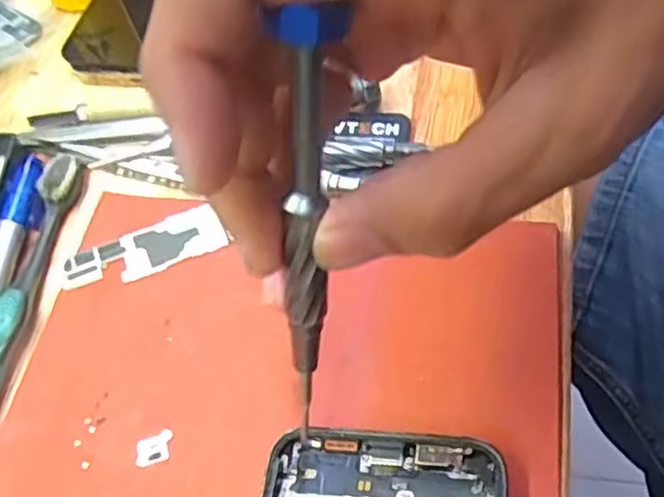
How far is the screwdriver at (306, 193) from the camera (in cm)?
16.6
